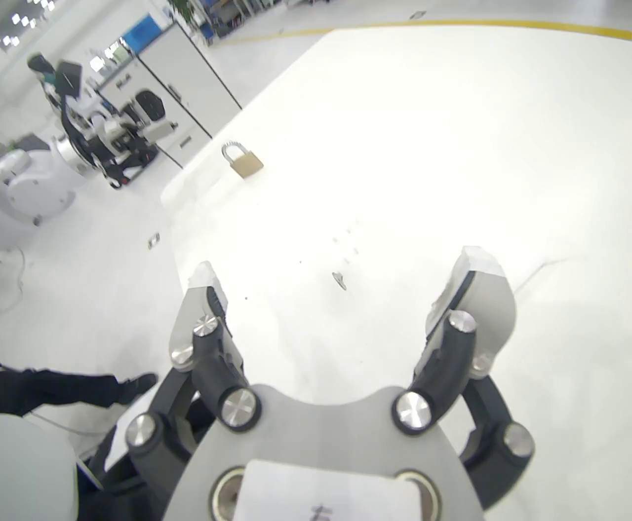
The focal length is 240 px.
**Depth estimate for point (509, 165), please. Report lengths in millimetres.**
206 mm

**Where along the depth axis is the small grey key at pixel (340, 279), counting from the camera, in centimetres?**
22.6 cm

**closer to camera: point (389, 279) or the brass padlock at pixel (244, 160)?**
Point (389, 279)

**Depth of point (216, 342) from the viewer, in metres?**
0.079 m

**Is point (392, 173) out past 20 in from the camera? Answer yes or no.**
No

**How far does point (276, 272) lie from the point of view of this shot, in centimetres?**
27.0 cm

